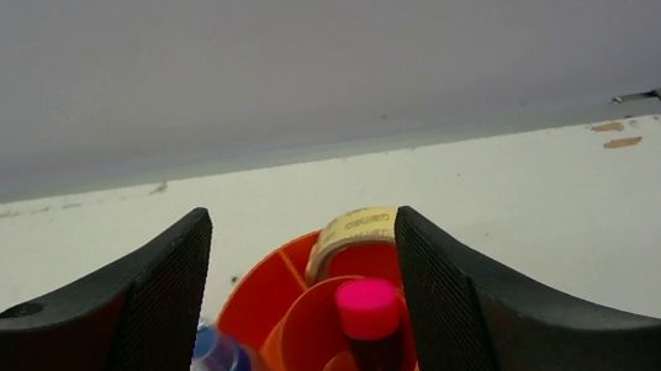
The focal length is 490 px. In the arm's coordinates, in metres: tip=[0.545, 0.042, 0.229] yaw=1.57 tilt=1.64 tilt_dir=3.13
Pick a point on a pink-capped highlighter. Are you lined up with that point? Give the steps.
Pink-capped highlighter: pixel (366, 307)
Where the gripper would land if it went straight down: (339, 335)
Gap right in the image: about 0.014 m
Gap up in the image: about 0.005 m
Image right, in the arm's axes = (cos(yaw), sin(yaw)) = (cos(1.57), sin(1.57)) = (0.001, 1.000)
Image up, in the arm's axes = (-sin(yaw), cos(yaw)) = (-1.000, 0.001)
Move = gap right * image right + gap up * image up = 0.014 * (0.001, 1.000) + 0.005 * (-1.000, 0.001) = (-0.005, 0.014) m
New position = tip + move = (0.545, 0.042) + (-0.005, 0.014) = (0.540, 0.056) m
Distance to move = sqrt((-0.005)^2 + 0.014^2) = 0.015 m
Lined up (within 0.02 m)? 0.015 < 0.02, so yes
